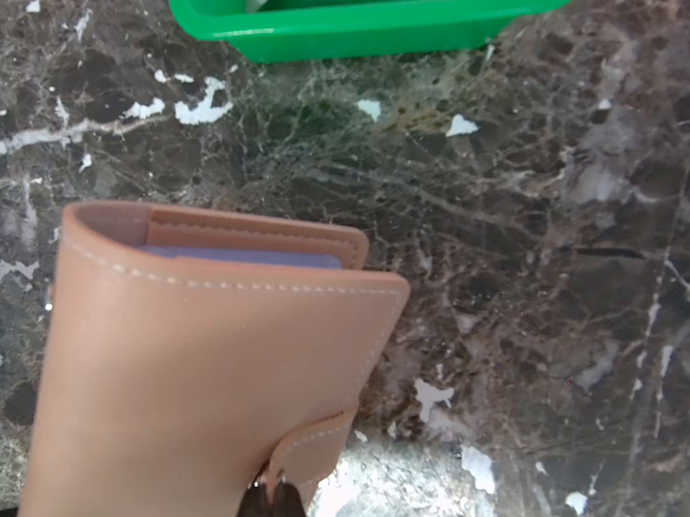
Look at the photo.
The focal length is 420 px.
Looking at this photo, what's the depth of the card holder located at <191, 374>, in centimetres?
7 cm
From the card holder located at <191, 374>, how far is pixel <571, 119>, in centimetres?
13 cm
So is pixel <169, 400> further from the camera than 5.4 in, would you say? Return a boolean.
false
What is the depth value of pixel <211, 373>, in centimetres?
8 cm
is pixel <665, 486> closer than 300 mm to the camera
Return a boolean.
true
